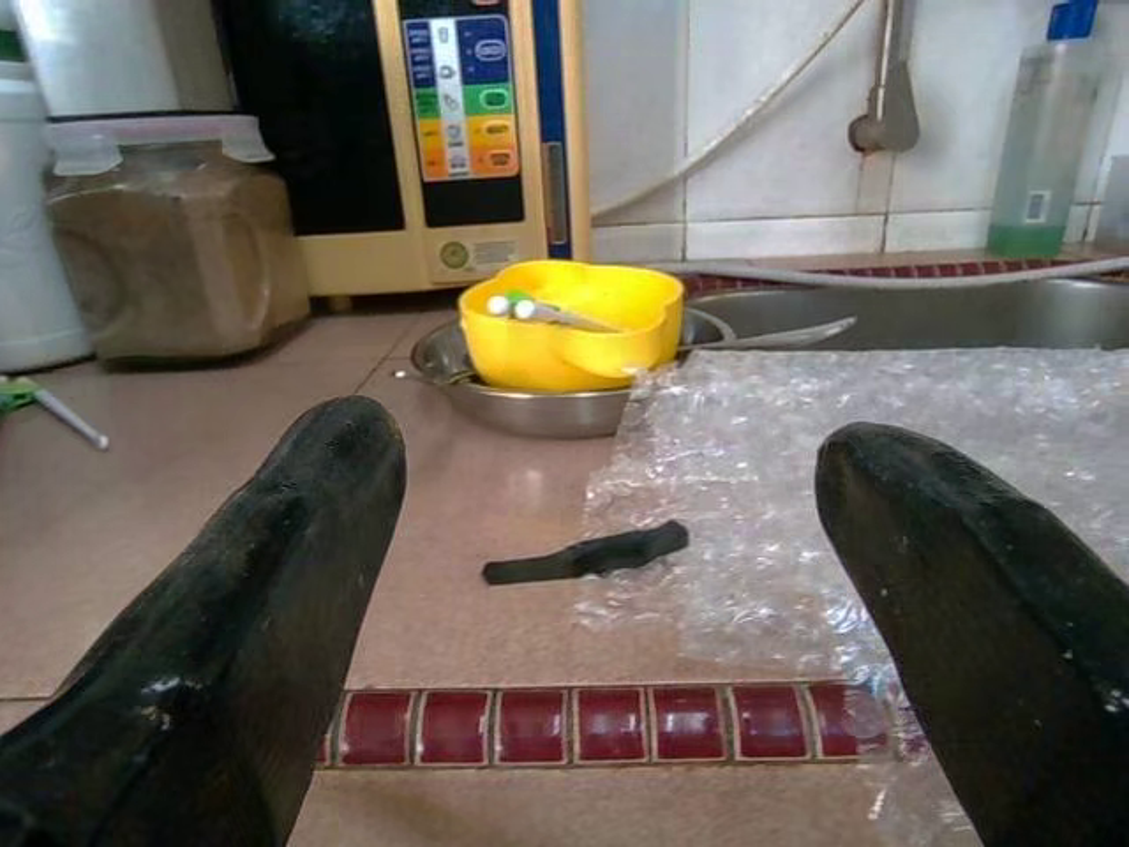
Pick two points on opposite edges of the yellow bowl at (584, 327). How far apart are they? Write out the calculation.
True size ≈ 9.7 cm
Endpoints: (463, 327), (680, 327)
Size in pixels = 680 − 463 = 217 px
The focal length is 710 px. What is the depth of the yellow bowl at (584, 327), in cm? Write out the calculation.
Distance = focal length × true size / size in pixels = 710 × 9.7 / 217 = 31.7 cm
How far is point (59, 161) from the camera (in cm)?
39.5
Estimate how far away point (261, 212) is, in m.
0.444
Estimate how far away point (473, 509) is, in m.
0.273
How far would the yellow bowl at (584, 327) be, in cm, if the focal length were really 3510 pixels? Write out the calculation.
Distance = focal length × true size / size in pixels = 3510 × 9.7 / 217 = 156.9 cm
